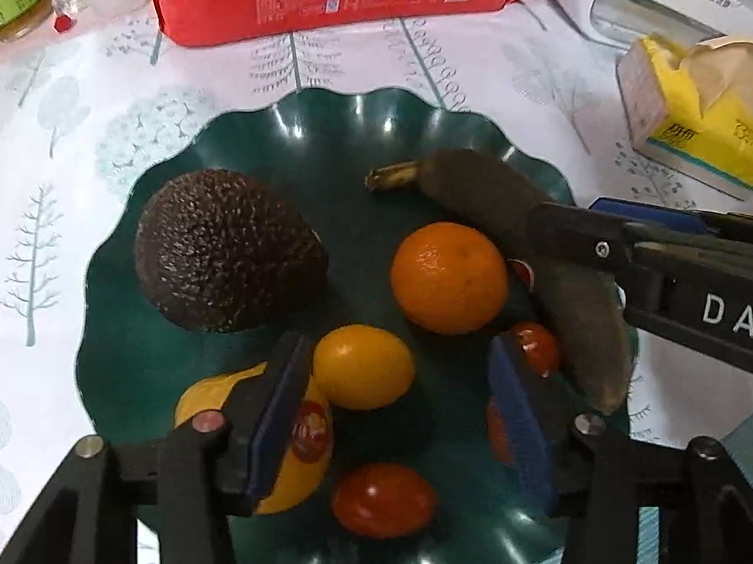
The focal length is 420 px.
> Would the avocado near (229, 249) take up more room on the table than the cherry tomato near (384, 498)?
yes
> After a vertical flip of this frame, where would the avocado near (229, 249) appear: left or right?
left
> If sunlight bounced off a mirror at the cherry tomato near (384, 498) and landed on the avocado near (229, 249), which way in the frame would the reflected light travel, left or right?
left
> With a dark bar growing down from the image's top, would the small yellow citrus near (364, 366) stay uncovered longer than the stickered yellow fruit near (297, 473)?
no
> After rotating the frame by 180°, which direction from the mandarin near (449, 278), left or right, would you look to find the stickered yellow fruit near (297, 473)?
right
> In a smallest-to-largest lineup, would putting the avocado near (229, 249) before the cherry tomato near (384, 498) be a mistake?
yes
